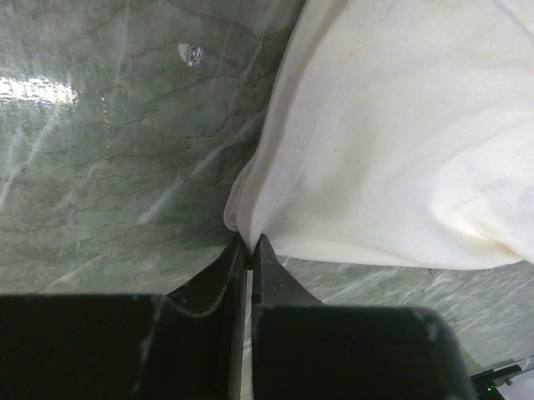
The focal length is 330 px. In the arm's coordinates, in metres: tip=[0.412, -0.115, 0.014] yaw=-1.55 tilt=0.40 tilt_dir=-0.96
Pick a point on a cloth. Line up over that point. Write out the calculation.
Cloth: at (392, 125)
Going straight down, the gripper lands at: (250, 235)
Gap right in the picture ≈ 0.063 m
Gap up in the picture ≈ 0.047 m
Picture right, in the arm's axes = (cos(yaw), sin(yaw)) = (cos(-1.55), sin(-1.55)) = (0.021, -1.000)
Picture up, in the arm's axes = (-sin(yaw), cos(yaw)) = (1.000, 0.021)
Move = gap right × picture right + gap up × picture up = 0.063 × (0.021, -1.000) + 0.047 × (1.000, 0.021) = (0.048, -0.062) m
New position = tip + move = (0.412, -0.115) + (0.048, -0.062) = (0.460, -0.177) m
Distance to move = √(0.048² + (-0.062)²) = 0.078 m
Lined up before moving (within 0.02 m)? 0.078 ≥ 0.02, so no
